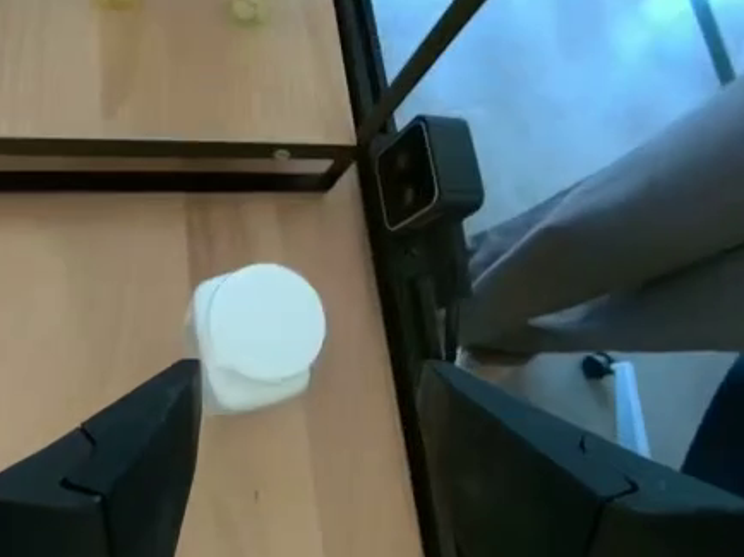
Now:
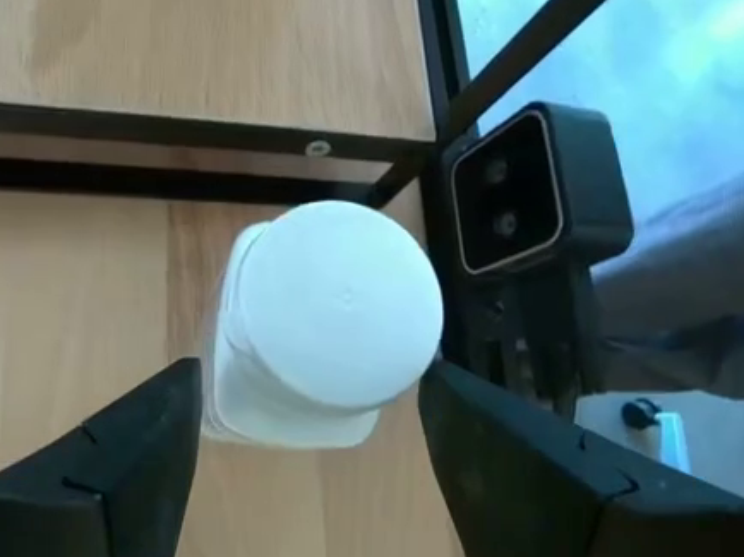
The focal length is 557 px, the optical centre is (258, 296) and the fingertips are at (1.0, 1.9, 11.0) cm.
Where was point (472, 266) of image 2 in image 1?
[390, 225]
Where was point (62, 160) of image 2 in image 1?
[116, 170]
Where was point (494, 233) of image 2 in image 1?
[404, 201]
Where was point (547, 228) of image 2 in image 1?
[429, 197]
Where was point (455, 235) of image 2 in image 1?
[380, 205]
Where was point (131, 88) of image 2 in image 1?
[164, 122]
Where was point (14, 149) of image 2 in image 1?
[91, 165]
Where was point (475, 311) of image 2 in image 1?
[398, 256]
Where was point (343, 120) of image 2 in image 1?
[296, 132]
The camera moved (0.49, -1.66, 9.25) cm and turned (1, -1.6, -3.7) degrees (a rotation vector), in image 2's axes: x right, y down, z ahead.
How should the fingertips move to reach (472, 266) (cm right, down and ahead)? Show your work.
Same point in image 1: (390, 225)
Lens distortion: small
With the camera's turn undone = (390, 225) rotated by (-1, 1.6, 3.7) degrees = (410, 244)
Disparity in x = 410 - 472 = -62 px
Pixels from centre = 410 - 258 = 152 px
Depth = (focal length * move right - pixels from centre * move ahead) / disparity = (557 * 0.49 - 152 * 9.25) / (-62) = (272.93 - 1406) / (-62) = -1133.07 / (-62) = 18.3 cm
Right of the camera = (x - centre x) * depth / focal length = (472 - 258) * 18.3 / 557 = 7.0 cm
Down from the camera = (y - centre y) * depth / focal length = (266 - 296) * 18.3 / 557 = -1.0 cm
Offset = (right, down, depth) - fingertips = (7.0, -1.0, 18.3) - (1.0, 1.9, 11.0) = (6.0, -2.9, 7.3) cm
Between the fingers? no
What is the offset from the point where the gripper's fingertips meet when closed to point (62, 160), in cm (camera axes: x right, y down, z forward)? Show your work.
Same point in image 1: (116, 170)
Lens distortion: small
With the camera's turn undone = (116, 170) rotated by (-1, 1.6, 3.7) degrees = (141, 173)
Disparity in x = 141 - 62 = 79 px
Pixels from centre = 141 - 258 = -117 px
Depth = (focal length * move right - pixels from centre * move ahead) / disparity = (557 * 0.49 - (-117) * 9.25) / 79 = (272.93 - (-1082.25)) / 79 = 1355.18 / 79 = 17.2 cm
Right of the camera = (x - centre x) * depth / focal length = (62 - 258) * 17.2 / 557 = -6.1 cm
Down from the camera = (y - centre y) * depth / focal length = (160 - 296) * 17.2 / 557 = -4.2 cm
Offset = (right, down, depth) - fingertips = (-6.1, -4.2, 17.2) - (1.0, 1.9, 11.0) = (-7.1, -6.1, 6.2) cm
Between the fingers? no
